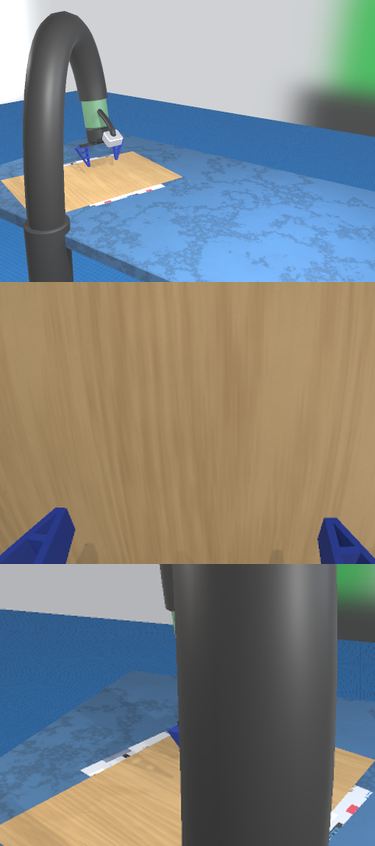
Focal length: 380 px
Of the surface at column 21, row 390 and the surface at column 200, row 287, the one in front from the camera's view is the surface at column 200, row 287.
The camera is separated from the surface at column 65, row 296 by 5 inches.
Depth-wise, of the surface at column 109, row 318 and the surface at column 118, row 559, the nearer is the surface at column 109, row 318.
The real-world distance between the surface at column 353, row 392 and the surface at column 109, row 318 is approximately 3 inches.
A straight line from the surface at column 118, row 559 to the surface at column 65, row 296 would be 5 inches long.
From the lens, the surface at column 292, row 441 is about 5 inches away.
